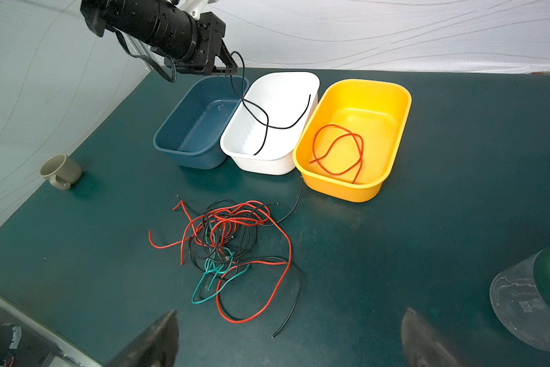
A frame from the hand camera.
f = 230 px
Which is closer to the camera if you compare the blue tub seen at [188, 135] and the yellow tub seen at [364, 105]?
A) the yellow tub B) the blue tub
=> A) the yellow tub
Estimate how far from the lens the green-lidded jar is.
A) 65.7 cm B) 36.6 cm C) 20.4 cm
=> C) 20.4 cm
Could you tell me the width of the beige cup?
A) 5.4 cm B) 8.1 cm C) 3.6 cm
=> B) 8.1 cm
distance camera the beige cup
A) 52.7 cm B) 244.2 cm C) 525.6 cm D) 113.5 cm
=> A) 52.7 cm
